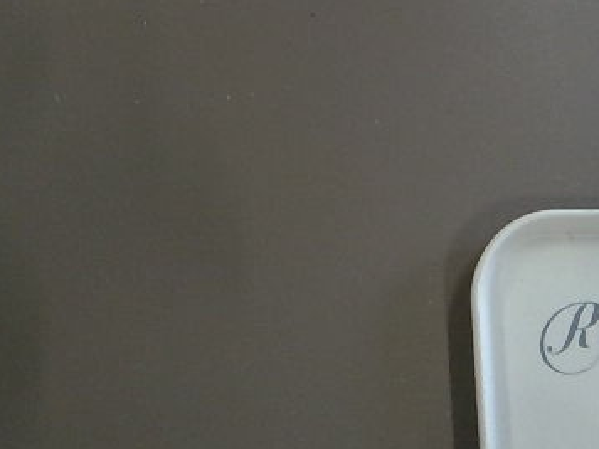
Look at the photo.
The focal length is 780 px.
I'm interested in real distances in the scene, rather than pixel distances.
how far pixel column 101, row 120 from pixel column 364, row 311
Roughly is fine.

~12 cm

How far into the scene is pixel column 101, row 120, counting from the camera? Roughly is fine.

~30 cm

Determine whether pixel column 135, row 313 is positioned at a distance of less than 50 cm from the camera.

yep

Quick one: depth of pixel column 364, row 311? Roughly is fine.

~30 cm

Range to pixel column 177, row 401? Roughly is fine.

~29 cm

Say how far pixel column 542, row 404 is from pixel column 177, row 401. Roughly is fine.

~14 cm

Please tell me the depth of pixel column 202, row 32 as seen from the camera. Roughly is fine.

~31 cm

